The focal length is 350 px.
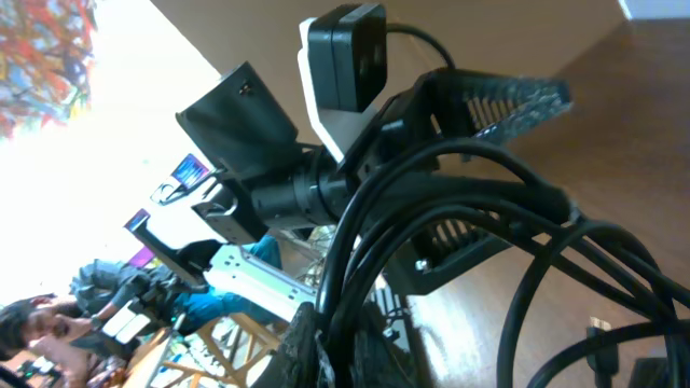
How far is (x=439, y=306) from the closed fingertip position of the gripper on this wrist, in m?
0.55

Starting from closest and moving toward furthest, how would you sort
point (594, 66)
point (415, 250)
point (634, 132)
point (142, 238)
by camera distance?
point (415, 250)
point (142, 238)
point (634, 132)
point (594, 66)

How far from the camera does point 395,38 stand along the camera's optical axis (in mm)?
838

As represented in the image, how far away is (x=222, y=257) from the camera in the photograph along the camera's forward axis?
1.639 ft

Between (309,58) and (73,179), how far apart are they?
3123 millimetres

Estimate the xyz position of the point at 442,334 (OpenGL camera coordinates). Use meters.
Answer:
(0.159, -0.223, -0.551)

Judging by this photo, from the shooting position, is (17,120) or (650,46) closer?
(650,46)

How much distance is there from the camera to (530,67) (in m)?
0.86

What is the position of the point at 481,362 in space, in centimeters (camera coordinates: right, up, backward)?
(19.0, -23.0, -47.3)

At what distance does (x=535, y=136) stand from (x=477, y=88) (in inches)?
25.09

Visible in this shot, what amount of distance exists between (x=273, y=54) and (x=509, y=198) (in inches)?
32.65

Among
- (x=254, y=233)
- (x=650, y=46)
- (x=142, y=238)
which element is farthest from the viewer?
(x=650, y=46)

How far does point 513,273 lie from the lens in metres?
0.54

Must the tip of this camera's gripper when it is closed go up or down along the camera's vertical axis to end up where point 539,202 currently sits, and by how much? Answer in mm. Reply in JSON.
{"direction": "up", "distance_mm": 32}

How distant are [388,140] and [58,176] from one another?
3184 millimetres

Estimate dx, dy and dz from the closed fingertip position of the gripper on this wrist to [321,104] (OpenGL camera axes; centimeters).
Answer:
(-1.0, 8.0, -8.1)

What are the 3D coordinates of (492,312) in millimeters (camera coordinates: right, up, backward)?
(223, -177, -518)

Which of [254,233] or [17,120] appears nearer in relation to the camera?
[254,233]

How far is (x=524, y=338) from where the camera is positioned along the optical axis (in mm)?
457

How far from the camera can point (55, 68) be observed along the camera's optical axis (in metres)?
2.27

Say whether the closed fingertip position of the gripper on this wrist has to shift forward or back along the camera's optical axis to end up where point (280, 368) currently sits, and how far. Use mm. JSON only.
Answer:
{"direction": "back", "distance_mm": 34}

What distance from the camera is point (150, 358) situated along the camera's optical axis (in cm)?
156.2

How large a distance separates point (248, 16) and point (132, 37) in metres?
1.89

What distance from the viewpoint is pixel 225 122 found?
0.21m

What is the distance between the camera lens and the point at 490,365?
0.46m

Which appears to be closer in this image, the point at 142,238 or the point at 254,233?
the point at 254,233

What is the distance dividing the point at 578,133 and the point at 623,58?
9.04 inches
